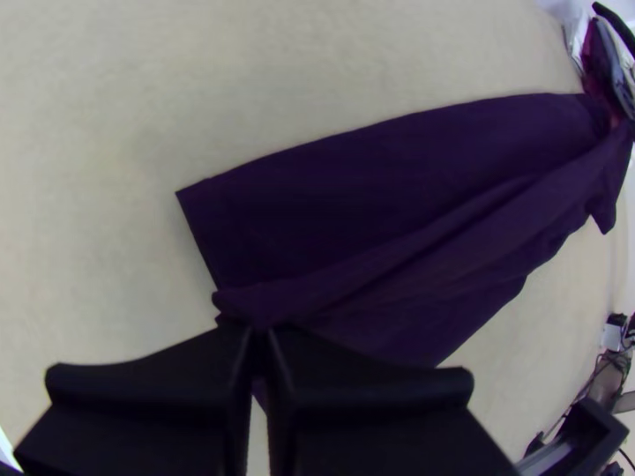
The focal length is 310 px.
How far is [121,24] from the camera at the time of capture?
0.432ft

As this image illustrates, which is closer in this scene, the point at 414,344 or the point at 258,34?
the point at 258,34

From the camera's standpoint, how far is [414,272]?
200 millimetres

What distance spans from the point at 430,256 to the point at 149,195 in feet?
0.598

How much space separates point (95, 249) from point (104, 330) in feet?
0.159

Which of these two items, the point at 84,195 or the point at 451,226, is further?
the point at 451,226

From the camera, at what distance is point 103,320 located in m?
0.136

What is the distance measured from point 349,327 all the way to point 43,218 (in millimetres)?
199

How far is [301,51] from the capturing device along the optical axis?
0.173m

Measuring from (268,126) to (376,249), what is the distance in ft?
0.326

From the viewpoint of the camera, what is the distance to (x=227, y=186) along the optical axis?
160mm

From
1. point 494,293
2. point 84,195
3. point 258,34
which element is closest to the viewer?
point 84,195

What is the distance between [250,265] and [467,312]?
177mm

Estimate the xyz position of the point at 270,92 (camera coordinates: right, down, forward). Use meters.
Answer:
(-0.025, -0.088, 0.167)

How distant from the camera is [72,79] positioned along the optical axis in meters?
0.124

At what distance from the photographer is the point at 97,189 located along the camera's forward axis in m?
0.134

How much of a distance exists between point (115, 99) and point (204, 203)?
0.086 metres

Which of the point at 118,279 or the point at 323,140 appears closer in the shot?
the point at 118,279

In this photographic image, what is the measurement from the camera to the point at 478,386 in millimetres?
238

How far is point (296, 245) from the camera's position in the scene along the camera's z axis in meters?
0.174

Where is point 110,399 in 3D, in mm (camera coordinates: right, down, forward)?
(-28, 23, 31)

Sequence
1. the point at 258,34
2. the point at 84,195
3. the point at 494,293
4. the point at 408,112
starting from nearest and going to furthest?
the point at 84,195, the point at 258,34, the point at 408,112, the point at 494,293

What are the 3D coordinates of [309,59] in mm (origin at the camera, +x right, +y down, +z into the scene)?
(0, -116, 175)
